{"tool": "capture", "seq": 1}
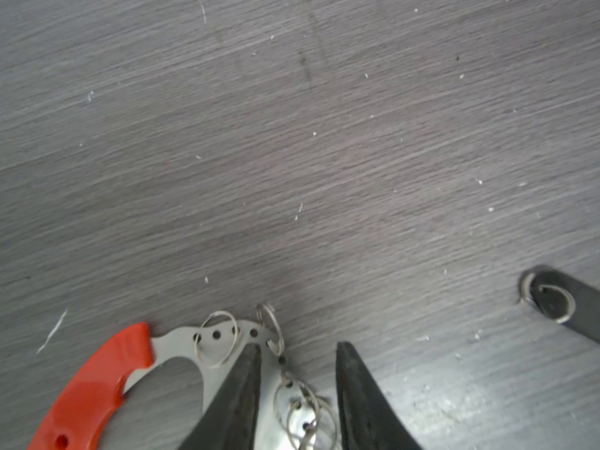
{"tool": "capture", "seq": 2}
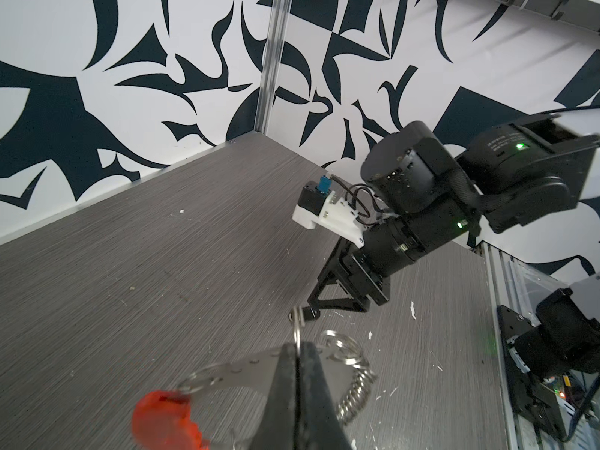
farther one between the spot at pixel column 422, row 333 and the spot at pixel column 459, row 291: The spot at pixel column 459, row 291.
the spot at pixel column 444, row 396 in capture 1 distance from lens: 4.9 in.
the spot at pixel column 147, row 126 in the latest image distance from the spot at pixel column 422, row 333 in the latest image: 24.7 in.
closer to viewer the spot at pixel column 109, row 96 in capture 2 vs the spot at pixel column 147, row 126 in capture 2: The spot at pixel column 109, row 96 in capture 2.
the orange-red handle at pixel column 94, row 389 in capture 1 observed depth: 4.8 in.
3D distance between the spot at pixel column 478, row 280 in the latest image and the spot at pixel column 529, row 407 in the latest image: 9.5 in.
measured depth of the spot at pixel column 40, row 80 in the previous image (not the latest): 5.8 in.
